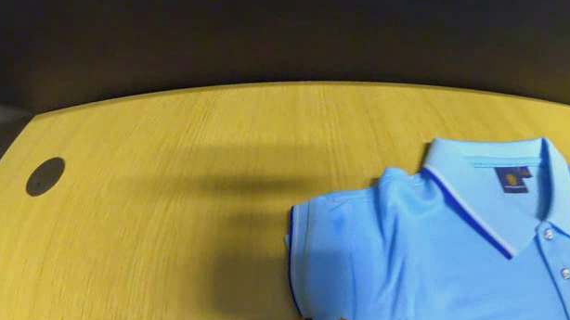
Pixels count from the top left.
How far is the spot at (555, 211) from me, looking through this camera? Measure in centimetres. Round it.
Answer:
16 centimeters
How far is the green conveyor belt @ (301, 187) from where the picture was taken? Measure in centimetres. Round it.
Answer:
not in this picture
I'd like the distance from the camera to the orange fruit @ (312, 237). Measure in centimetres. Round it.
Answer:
can't see any orange fruit
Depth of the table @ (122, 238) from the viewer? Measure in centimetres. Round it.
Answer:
18 centimeters
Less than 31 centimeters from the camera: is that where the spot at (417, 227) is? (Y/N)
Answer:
Y
